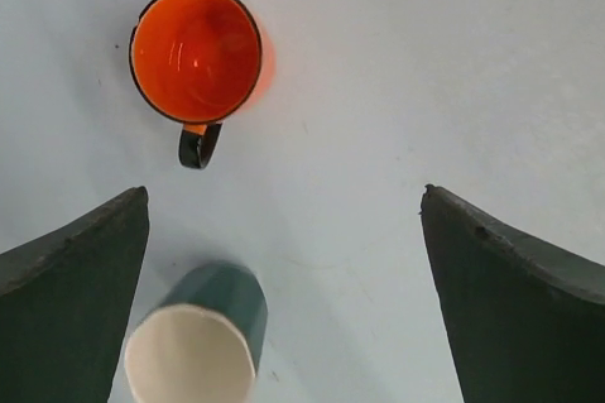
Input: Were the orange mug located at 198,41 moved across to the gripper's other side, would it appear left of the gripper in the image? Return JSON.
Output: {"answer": "no"}
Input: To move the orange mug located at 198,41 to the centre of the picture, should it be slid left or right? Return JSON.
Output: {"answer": "right"}
